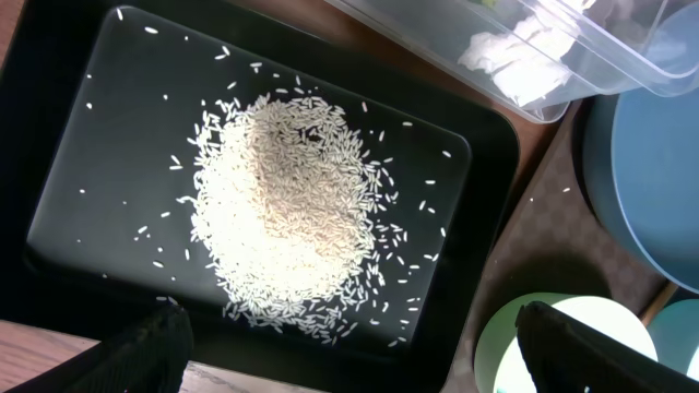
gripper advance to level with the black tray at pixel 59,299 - 0.08 m
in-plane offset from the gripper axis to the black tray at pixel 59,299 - 0.17 m left, then 0.07 m down
